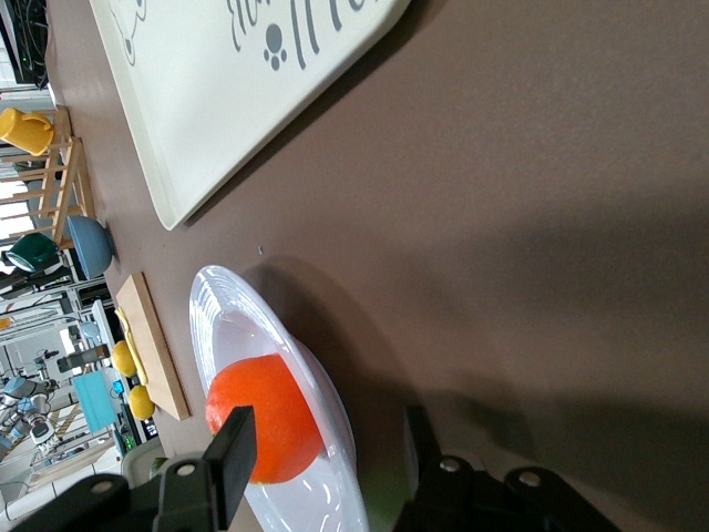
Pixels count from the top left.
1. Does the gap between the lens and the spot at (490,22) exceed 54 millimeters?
Yes.
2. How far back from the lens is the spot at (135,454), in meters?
1.445 meters.
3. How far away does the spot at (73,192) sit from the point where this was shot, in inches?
36.9 inches.
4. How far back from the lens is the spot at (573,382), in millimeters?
123 millimeters.
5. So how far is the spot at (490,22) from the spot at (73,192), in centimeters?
106.1 centimeters.
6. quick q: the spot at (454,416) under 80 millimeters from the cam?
No.
